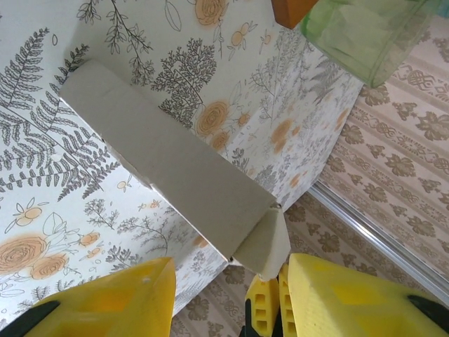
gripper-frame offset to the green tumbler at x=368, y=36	Right 11 centimeters, up 7 centimeters, forward 17 centimeters
